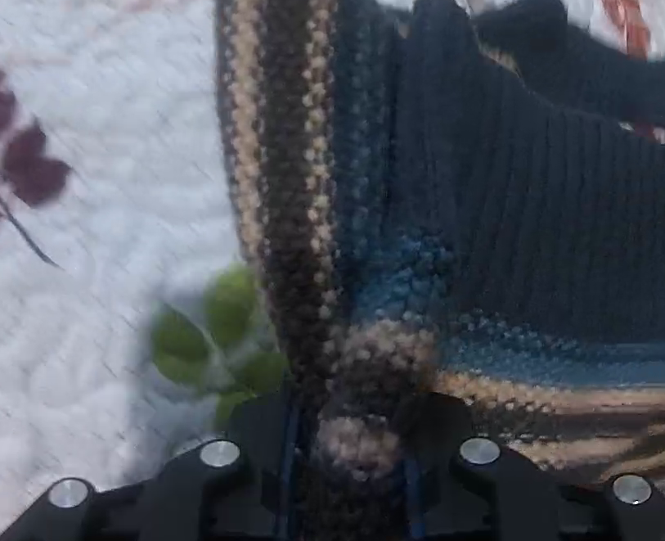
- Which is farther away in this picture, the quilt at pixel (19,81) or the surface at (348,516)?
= quilt at pixel (19,81)
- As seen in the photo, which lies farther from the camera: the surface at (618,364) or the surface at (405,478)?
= surface at (618,364)
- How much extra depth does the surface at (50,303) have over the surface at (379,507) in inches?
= 3.1
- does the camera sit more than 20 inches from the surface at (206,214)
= no
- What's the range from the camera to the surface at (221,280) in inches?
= 7.2
